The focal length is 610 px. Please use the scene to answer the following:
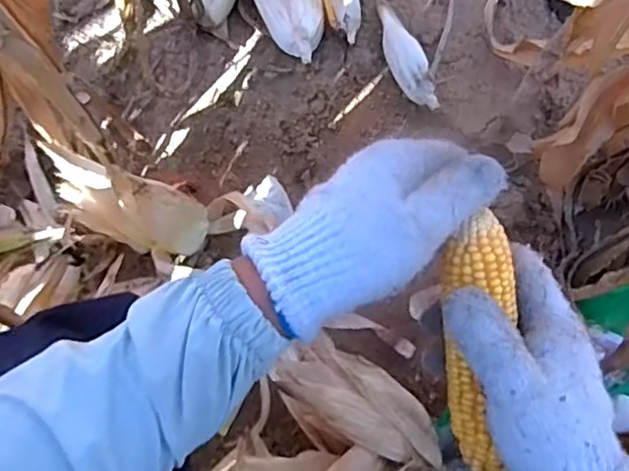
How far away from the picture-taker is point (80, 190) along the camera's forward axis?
767mm

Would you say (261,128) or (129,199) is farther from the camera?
(261,128)

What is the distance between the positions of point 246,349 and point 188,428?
45 mm

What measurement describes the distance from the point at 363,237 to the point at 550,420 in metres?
0.13

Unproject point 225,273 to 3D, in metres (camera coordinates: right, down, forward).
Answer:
(-0.042, 0.017, 0.308)

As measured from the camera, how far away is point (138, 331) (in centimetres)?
29.9

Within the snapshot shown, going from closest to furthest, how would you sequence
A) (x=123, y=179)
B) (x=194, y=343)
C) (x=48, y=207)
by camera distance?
(x=194, y=343) < (x=123, y=179) < (x=48, y=207)

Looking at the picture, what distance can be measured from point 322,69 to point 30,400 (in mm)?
717

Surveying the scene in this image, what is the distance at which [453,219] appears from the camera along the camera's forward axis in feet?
1.02

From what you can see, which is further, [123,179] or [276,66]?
[276,66]

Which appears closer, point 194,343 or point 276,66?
point 194,343

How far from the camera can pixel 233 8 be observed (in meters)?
0.99

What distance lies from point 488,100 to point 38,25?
2.128ft

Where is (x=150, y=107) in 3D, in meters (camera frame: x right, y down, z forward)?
(-0.261, -0.212, 1.004)

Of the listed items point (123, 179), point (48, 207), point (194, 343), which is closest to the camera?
point (194, 343)

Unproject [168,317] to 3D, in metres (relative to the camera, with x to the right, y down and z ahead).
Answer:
(-0.066, 0.036, 0.300)

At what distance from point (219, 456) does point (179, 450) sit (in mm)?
474

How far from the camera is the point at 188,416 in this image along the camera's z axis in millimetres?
311

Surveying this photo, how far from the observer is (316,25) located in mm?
930

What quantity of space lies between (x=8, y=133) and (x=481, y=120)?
2.259 ft

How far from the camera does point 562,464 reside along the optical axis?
0.31 meters

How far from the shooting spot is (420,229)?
0.983ft

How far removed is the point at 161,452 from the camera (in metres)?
0.31
